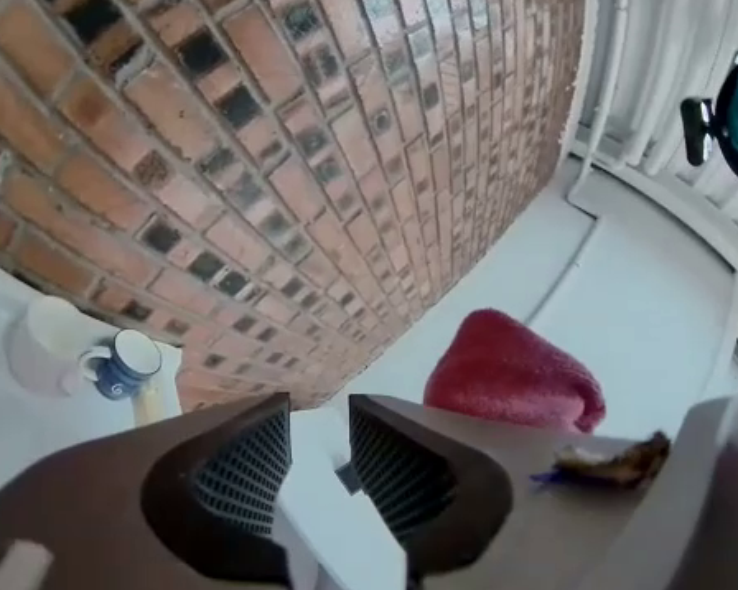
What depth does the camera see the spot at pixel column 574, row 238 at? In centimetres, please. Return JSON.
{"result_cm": 109.5}
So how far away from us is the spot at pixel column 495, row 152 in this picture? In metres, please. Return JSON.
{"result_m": 0.648}
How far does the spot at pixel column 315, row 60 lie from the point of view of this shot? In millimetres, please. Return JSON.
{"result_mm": 233}
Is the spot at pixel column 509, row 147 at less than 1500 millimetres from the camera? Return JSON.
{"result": true}
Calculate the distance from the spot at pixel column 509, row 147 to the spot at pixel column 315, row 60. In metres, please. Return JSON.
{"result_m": 0.724}
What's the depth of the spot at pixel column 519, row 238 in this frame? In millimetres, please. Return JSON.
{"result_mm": 1181}
